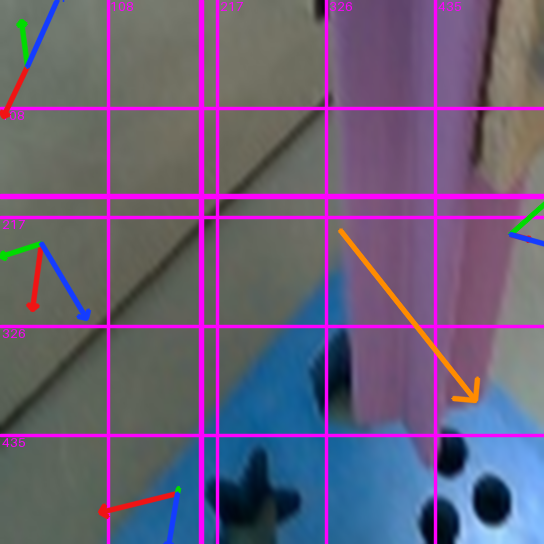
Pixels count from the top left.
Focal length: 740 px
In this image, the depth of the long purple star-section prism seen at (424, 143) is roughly 15.1 centimeters.
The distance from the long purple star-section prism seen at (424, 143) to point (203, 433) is 23.9 centimeters.
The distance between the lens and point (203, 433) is 36.8 centimeters.
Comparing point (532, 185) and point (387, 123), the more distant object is point (532, 185).
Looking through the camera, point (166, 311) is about 45.6 centimeters away.
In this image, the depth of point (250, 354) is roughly 43.8 centimeters.
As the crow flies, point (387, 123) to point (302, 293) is 29.8 centimeters.
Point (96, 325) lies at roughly 44.8 centimeters from the camera.
